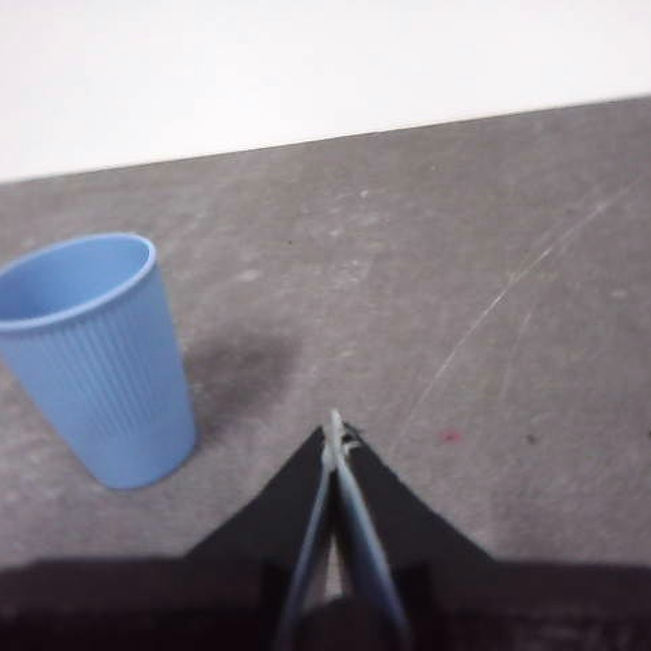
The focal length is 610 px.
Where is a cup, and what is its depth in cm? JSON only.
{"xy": [92, 356], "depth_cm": 25.4}
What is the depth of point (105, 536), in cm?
28.3
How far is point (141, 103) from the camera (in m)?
0.733
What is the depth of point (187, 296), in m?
0.464
